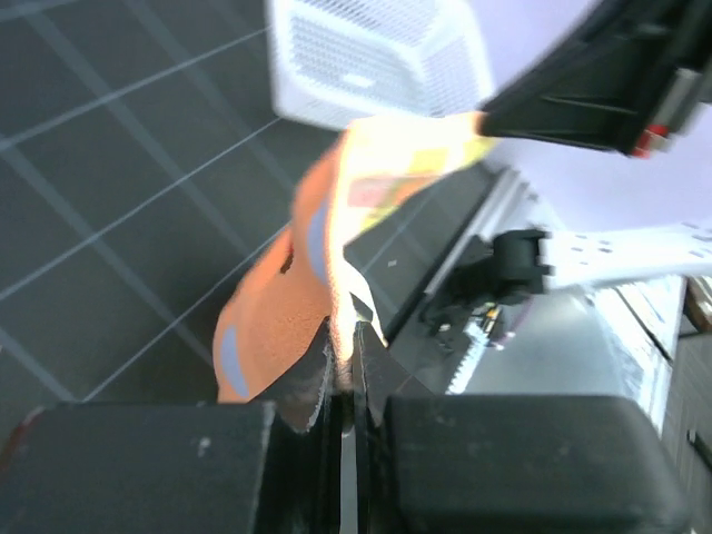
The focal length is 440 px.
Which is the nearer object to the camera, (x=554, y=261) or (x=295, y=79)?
(x=295, y=79)

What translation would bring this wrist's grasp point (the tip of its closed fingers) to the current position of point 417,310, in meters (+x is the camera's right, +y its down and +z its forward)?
(0.086, 0.038, 0.448)

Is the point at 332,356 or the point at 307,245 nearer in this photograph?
the point at 332,356

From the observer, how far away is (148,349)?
1.331ft

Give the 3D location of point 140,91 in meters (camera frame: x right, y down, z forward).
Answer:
(-0.235, -0.193, 0.469)

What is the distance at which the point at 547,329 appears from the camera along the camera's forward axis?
0.749m

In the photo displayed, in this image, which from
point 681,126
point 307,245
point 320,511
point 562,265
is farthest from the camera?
point 562,265

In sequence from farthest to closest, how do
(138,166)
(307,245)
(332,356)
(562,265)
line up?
(562,265) → (138,166) → (307,245) → (332,356)

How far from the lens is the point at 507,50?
706mm

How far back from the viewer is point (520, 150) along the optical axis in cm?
81.0

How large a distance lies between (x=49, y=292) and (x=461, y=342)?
0.492 metres

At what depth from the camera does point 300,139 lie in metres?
0.572

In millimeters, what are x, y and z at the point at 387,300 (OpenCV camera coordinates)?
(41, 42, 579)

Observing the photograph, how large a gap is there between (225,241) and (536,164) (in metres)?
0.605

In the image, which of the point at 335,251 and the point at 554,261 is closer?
the point at 335,251

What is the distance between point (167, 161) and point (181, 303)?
0.154 meters

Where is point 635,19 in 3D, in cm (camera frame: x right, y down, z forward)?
(13.4, -12.0, 20.8)

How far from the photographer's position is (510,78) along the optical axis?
0.732m

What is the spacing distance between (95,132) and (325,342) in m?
0.435

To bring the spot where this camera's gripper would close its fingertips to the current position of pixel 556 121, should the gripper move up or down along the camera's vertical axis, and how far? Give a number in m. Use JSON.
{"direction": "up", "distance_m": 0.102}

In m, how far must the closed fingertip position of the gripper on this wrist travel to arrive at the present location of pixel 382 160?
0.079

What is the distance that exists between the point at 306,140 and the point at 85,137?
254mm

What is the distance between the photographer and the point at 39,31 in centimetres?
42.9

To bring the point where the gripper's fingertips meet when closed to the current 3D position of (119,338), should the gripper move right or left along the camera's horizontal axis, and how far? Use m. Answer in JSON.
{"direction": "left", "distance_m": 0.213}

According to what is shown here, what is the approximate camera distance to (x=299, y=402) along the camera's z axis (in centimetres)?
7.6

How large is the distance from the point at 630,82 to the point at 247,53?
0.475 meters

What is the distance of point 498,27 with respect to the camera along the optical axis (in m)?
0.692
